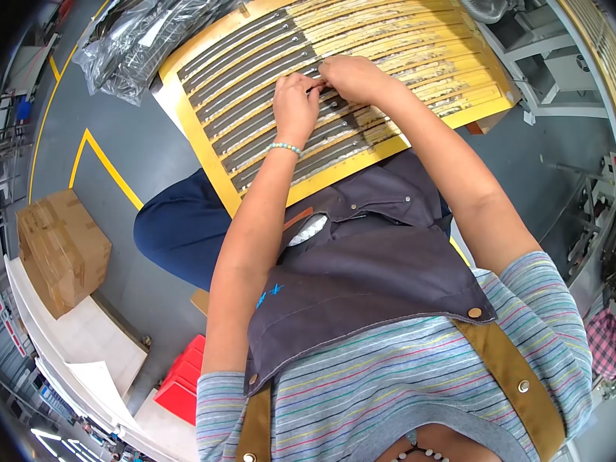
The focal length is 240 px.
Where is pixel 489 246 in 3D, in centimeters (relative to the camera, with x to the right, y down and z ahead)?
(21.3, 1.6, 21.8)

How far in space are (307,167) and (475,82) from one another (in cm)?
41.6

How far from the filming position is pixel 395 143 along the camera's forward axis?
0.404 meters

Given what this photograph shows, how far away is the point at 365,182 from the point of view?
42.4 centimetres

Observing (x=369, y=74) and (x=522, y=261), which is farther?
(x=369, y=74)

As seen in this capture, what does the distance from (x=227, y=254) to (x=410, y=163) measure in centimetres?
36.0

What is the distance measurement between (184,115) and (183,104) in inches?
1.00

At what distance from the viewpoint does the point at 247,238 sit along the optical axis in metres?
0.296

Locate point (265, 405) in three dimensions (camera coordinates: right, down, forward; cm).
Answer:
(-3.9, 14.4, 15.6)

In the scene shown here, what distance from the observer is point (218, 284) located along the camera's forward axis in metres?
0.271

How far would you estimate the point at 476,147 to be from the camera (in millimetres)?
943

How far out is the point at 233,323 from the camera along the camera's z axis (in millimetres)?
236

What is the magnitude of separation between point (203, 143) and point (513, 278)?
53.1cm

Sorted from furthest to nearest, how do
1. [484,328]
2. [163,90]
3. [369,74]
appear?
[163,90] > [369,74] > [484,328]

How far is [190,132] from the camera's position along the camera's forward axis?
16.07 inches

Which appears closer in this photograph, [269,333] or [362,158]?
[269,333]

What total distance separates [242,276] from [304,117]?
0.248 metres

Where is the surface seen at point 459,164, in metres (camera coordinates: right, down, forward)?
(0.198, -0.090, 0.258)

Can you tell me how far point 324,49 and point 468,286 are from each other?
45.3 centimetres

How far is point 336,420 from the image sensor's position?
5.37 inches

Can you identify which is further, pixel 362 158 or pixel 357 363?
pixel 362 158

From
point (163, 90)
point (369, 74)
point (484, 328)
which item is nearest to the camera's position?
point (484, 328)

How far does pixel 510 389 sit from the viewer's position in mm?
98
